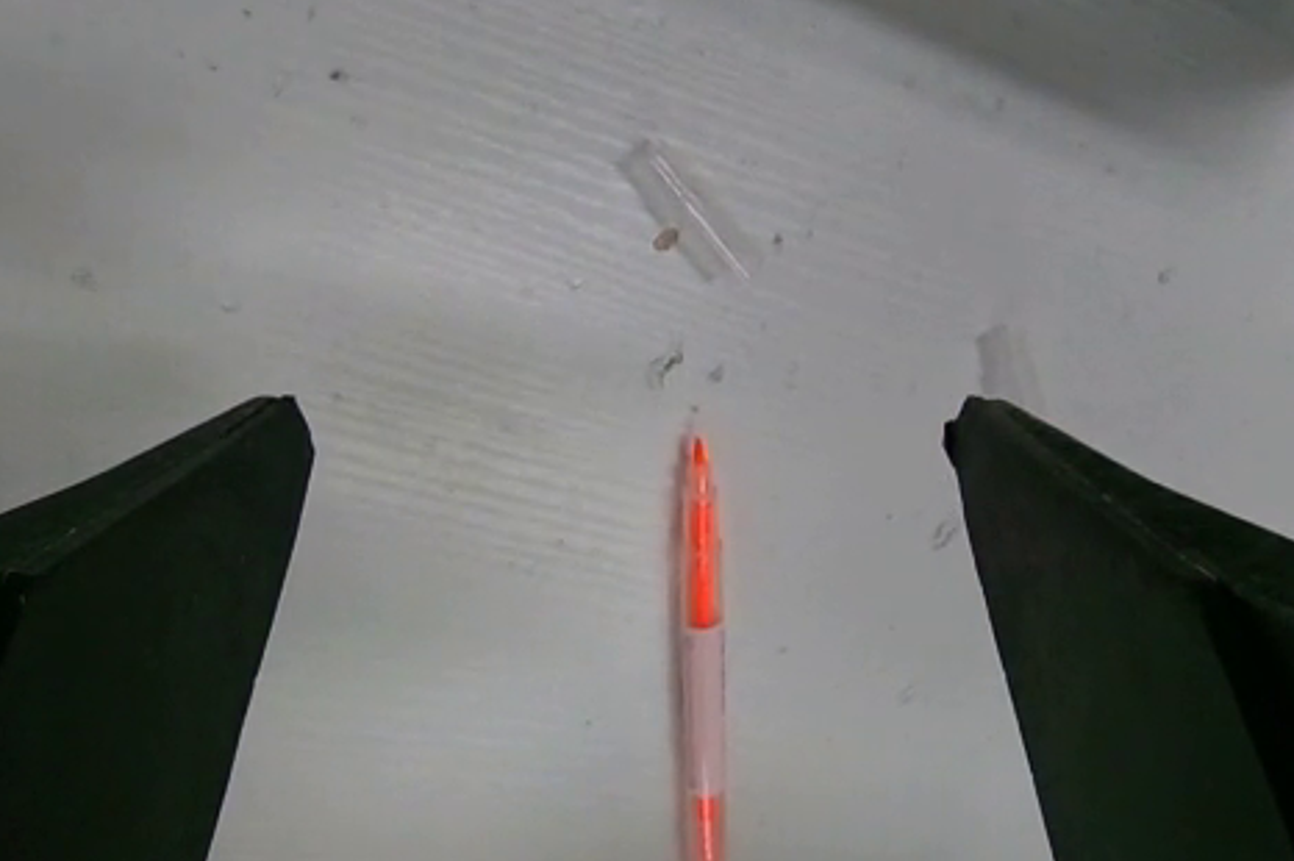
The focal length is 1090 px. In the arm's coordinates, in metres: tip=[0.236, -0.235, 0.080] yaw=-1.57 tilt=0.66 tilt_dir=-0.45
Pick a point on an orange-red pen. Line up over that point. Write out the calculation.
Orange-red pen: pixel (703, 595)
Spot straight below the gripper: (525, 279)
Gap right in the picture ≈ 0.037 m
Gap up in the picture ≈ -0.077 m
Picture right, in the arm's axes = (cos(yaw), sin(yaw)) = (cos(-1.57), sin(-1.57)) = (0.001, -1.000)
Picture up, in the arm's axes = (-sin(yaw), cos(yaw)) = (1.000, 0.001)
Move = gap right × picture right + gap up × picture up = 0.037 × (0.001, -1.000) + (-0.077) × (1.000, 0.001) = (-0.077, -0.037) m
New position = tip + move = (0.236, -0.235) + (-0.077, -0.037) = (0.159, -0.272) m
Distance to move = √((-0.077)² + (-0.037)²) = 0.085 m
Lined up before the move (within 0.02 m)? 0.085 ≥ 0.02, so no
